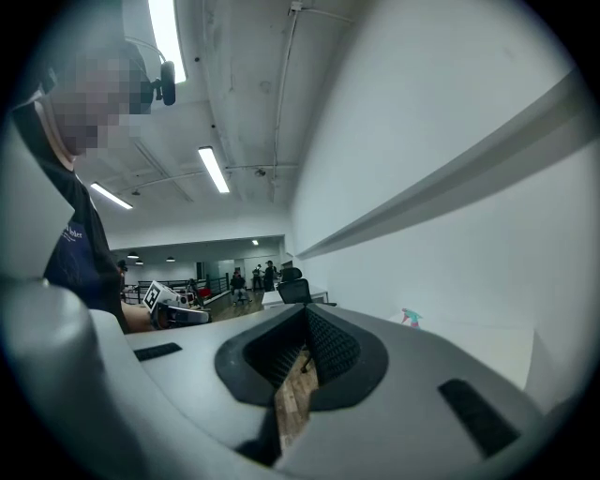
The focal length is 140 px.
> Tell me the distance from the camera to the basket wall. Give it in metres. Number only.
Not in this picture
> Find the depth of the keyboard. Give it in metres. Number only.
Not in the image
> which of the surface at x=354, y=266 and the surface at x=180, y=177 does the camera see from farther away
surface at x=180, y=177
> Is a bottle visible?
Yes
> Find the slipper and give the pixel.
Not found
